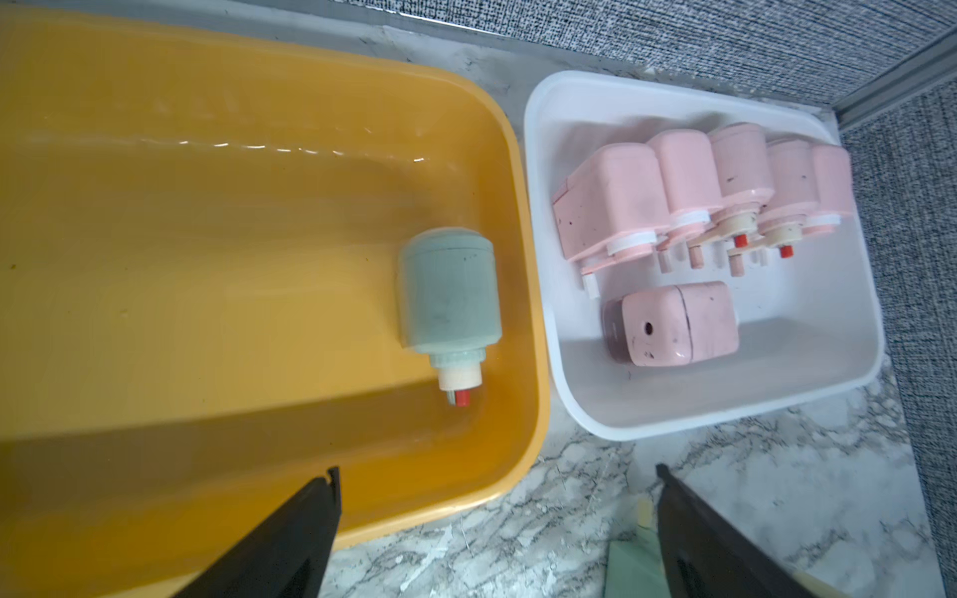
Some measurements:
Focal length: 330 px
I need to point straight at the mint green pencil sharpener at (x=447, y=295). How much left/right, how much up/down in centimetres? 2.2 to the left, 1.3 up
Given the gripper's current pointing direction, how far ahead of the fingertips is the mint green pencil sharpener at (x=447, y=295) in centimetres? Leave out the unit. 9.7
